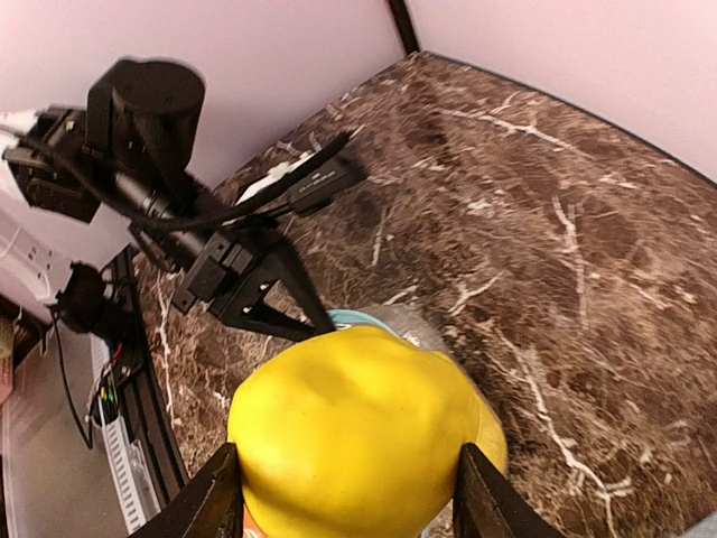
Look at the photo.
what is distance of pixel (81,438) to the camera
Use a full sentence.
Pixel (81,438) lies at roughly 45.3 centimeters from the camera.
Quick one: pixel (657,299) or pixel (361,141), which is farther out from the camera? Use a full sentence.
Between pixel (361,141) and pixel (657,299), the greater distance from the camera belongs to pixel (361,141).
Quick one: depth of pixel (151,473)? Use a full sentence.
Pixel (151,473) is at a depth of 38.5 centimeters.
